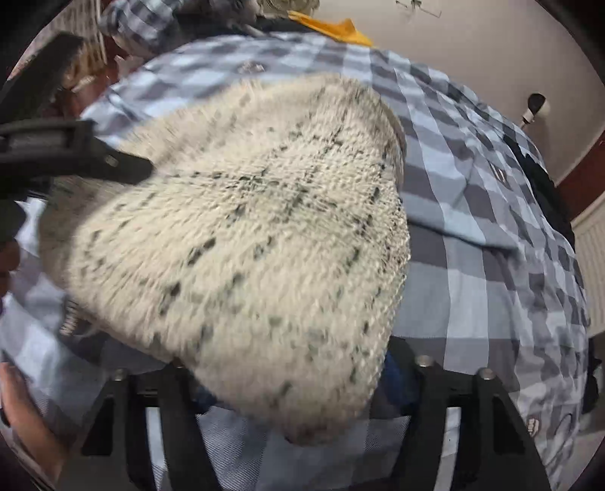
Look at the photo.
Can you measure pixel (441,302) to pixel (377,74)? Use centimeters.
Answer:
roughly 57.7 cm
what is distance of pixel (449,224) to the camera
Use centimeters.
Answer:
22.1 cm from the camera.
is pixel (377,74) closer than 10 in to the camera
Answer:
no
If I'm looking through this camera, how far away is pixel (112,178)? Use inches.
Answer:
It's roughly 3.2 in from the lens.
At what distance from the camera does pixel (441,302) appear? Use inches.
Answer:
It's roughly 7.2 in from the lens.
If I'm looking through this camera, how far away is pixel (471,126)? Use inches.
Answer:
I'd estimate 16.8 in.
